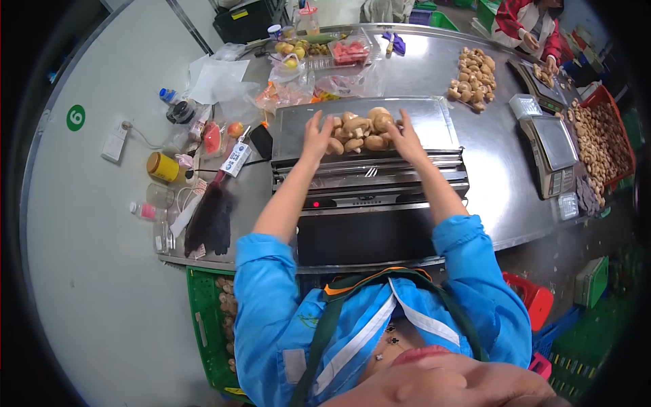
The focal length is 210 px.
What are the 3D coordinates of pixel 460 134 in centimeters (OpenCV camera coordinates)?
(48.1, -23.5, 65.5)

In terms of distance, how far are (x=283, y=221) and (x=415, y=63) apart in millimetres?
882

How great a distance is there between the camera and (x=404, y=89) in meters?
0.692

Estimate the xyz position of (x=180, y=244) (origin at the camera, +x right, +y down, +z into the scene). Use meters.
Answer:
(-0.637, 0.198, 0.687)

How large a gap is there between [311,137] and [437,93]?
2.020ft

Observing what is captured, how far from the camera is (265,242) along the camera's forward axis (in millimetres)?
337

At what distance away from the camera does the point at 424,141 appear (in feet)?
1.506

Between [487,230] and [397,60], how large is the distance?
778mm

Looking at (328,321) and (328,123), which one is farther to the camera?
(328,123)

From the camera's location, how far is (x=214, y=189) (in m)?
0.610

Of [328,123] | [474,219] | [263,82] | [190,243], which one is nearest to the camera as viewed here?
[474,219]

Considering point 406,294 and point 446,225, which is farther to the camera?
point 446,225

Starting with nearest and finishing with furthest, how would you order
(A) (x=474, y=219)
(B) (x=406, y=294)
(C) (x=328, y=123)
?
(B) (x=406, y=294) < (A) (x=474, y=219) < (C) (x=328, y=123)

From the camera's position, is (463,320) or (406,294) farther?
(406,294)

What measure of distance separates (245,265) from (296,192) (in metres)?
0.163

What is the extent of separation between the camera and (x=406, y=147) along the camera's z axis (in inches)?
15.13

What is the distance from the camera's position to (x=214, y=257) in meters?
0.652

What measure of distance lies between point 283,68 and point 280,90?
0.158m

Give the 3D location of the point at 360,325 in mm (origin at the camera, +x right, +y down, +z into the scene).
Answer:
(32, 148, 207)

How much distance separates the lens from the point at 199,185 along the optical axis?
2.369 feet

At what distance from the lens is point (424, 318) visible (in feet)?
0.615

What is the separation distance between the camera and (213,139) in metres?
0.697

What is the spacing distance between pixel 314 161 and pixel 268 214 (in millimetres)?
135
